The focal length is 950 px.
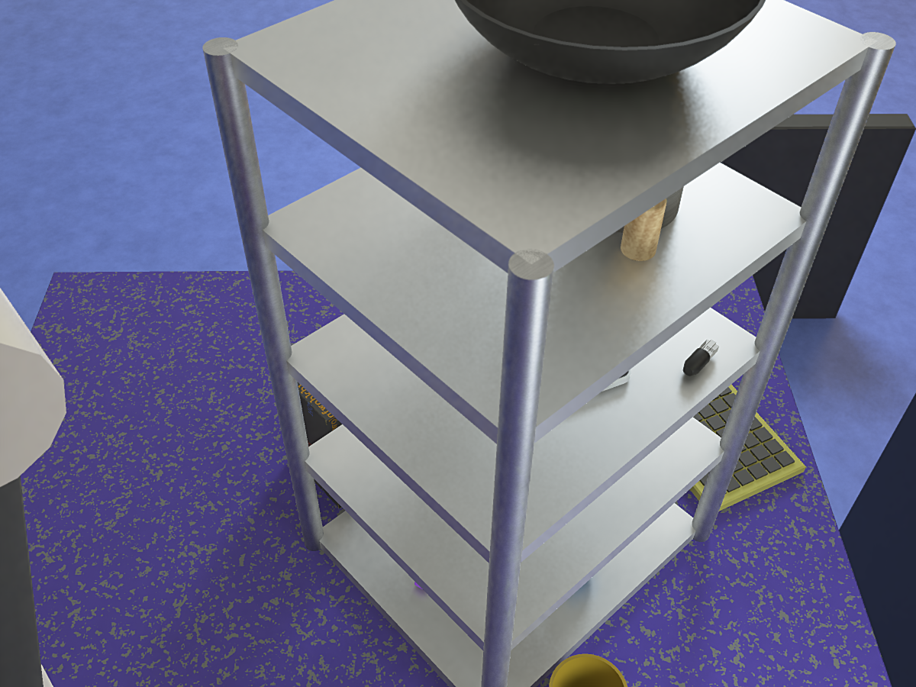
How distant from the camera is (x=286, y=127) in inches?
123.48

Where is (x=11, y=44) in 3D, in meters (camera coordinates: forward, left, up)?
(3.478, 1.628, 1.090)

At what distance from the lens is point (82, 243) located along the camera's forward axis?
2735 mm

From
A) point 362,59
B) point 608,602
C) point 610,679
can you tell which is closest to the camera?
point 362,59

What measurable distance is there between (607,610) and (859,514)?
999 mm

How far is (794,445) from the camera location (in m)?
1.105

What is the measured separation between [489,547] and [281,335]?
24.2 cm

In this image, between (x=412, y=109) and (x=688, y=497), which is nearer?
(x=412, y=109)

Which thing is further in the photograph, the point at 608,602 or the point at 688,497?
the point at 688,497

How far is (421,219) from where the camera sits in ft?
2.282

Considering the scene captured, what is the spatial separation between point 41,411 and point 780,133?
1.935m

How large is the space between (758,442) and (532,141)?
0.677 m

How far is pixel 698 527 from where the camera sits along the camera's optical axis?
1000 mm

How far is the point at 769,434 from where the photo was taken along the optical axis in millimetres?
1094

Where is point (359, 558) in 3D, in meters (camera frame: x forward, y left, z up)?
(0.981, 0.101, -0.221)

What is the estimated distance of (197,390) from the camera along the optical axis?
1153 millimetres

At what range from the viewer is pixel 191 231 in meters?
2.776
